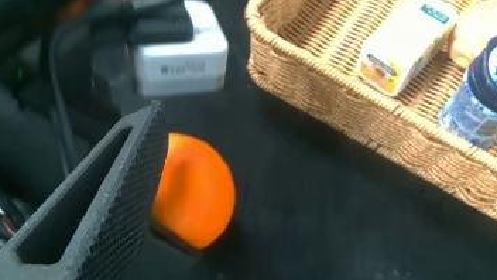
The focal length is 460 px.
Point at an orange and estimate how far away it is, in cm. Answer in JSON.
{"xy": [192, 188], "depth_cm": 26.5}
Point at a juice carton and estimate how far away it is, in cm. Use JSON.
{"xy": [408, 41], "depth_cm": 35.7}
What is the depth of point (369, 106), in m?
0.33
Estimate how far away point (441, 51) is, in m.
0.41
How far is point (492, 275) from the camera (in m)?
0.33
